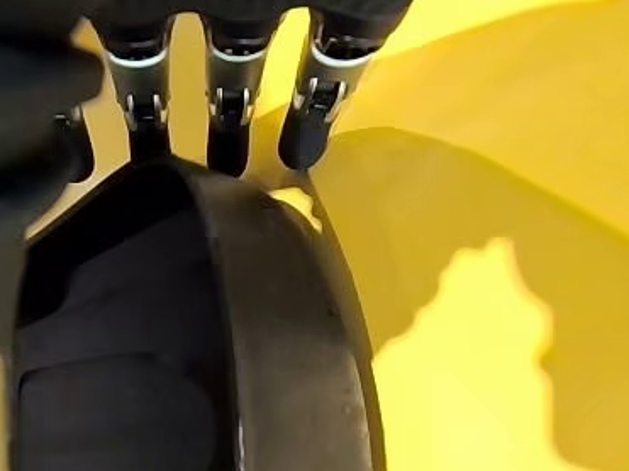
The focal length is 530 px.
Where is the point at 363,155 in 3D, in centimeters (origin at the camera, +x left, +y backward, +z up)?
(-1.6, -19.0, 2.7)

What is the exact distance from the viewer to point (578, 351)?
0.153 meters

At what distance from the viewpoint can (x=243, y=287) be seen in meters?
0.101

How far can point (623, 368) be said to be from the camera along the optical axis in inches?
5.83

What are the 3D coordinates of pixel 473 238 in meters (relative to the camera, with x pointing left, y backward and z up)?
(-0.045, -0.169, -0.001)

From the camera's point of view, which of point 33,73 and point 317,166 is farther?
point 317,166

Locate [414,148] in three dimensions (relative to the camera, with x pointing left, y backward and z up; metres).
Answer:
(-0.030, -0.180, 0.027)

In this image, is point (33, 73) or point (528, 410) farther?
point (528, 410)

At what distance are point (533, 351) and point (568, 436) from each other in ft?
0.074

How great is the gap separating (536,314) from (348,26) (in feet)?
0.322

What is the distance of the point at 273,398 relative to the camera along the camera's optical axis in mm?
96

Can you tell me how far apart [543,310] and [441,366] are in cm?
3.3

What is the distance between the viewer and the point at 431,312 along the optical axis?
6.89 inches

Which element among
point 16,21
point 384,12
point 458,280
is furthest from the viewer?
point 458,280

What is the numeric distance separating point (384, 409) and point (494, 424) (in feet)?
0.110

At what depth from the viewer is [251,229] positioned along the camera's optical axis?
0.114 meters

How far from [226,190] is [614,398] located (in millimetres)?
110

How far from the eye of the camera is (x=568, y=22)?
15.5 centimetres

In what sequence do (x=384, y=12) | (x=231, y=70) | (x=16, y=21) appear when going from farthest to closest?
(x=231, y=70)
(x=384, y=12)
(x=16, y=21)

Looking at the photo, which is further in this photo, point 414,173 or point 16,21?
point 414,173

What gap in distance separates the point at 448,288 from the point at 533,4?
0.263ft

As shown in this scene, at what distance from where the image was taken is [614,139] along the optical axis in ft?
0.493

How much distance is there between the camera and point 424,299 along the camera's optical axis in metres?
0.176
